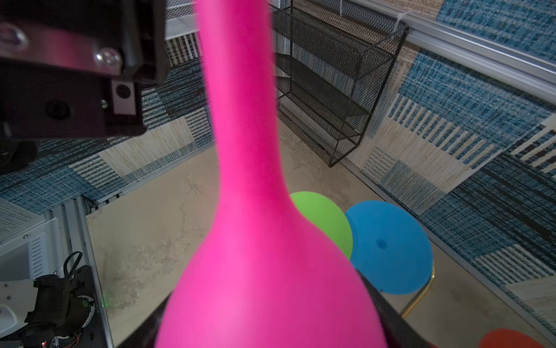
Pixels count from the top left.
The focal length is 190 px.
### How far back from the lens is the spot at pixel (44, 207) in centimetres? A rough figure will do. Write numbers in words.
Fifty-five centimetres

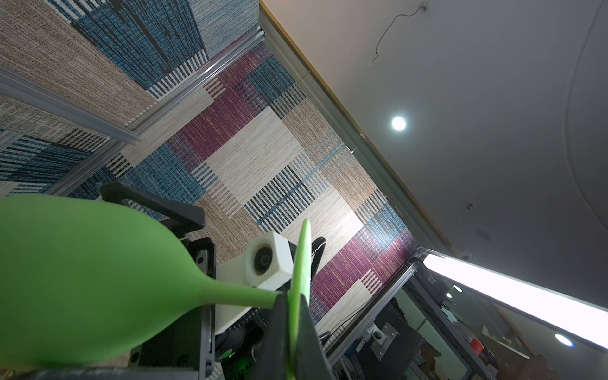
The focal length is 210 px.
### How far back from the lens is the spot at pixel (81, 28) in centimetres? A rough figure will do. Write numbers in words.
Forty centimetres

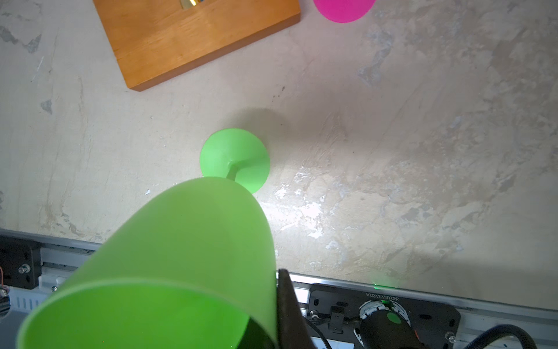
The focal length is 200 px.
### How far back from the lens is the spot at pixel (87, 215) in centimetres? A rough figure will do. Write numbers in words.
Twenty-eight centimetres

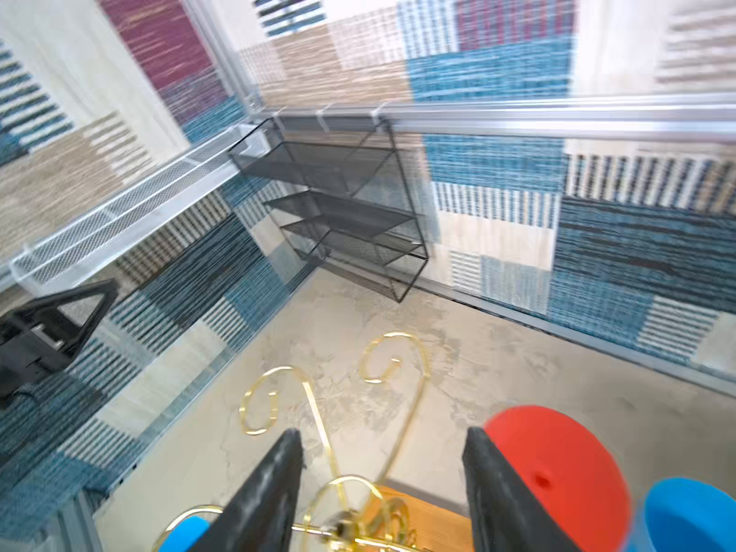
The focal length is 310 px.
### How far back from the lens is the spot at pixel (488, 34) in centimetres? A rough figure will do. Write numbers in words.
Thirty-five centimetres

